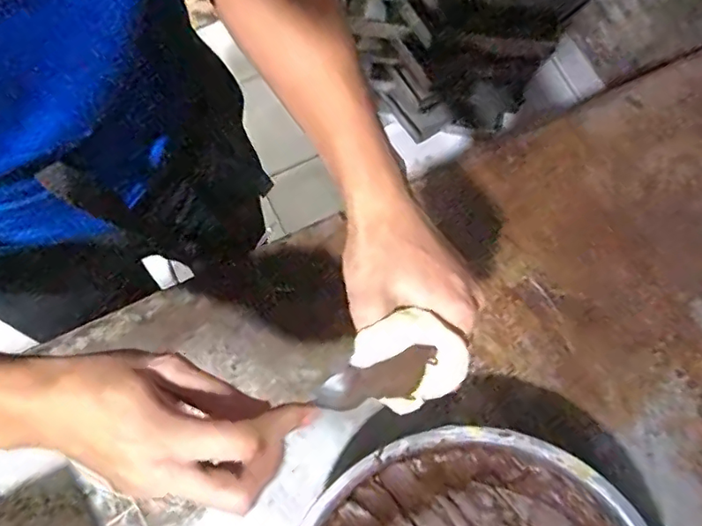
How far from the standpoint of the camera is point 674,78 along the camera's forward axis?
780 millimetres

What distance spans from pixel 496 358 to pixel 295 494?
0.279m

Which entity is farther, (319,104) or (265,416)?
(319,104)

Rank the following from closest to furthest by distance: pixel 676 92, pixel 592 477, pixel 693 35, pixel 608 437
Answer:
pixel 592 477, pixel 608 437, pixel 676 92, pixel 693 35

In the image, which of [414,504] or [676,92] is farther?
[676,92]

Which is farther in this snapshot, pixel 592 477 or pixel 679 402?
pixel 679 402

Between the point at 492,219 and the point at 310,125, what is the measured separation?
1.314 ft

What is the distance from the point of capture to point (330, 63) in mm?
341

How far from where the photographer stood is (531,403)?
647mm

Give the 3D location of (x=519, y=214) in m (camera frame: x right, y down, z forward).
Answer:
(0.216, -0.062, 0.712)

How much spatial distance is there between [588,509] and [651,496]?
154mm

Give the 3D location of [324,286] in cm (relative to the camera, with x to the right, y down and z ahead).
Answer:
(-3.4, 2.9, 68.9)

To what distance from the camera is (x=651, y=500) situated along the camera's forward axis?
61.9cm

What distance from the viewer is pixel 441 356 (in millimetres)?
335

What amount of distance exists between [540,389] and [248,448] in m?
0.454

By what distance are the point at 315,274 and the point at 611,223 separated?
0.388 m

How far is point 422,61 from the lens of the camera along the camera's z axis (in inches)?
48.32

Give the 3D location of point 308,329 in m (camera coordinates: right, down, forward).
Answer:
(-0.053, 0.081, 0.680)

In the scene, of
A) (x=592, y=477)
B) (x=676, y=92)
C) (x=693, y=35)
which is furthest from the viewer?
(x=693, y=35)

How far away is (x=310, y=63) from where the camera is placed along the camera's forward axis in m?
0.345

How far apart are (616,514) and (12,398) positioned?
494 mm

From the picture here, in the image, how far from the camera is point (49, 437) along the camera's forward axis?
12.47 inches

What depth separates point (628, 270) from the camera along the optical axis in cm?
69.6
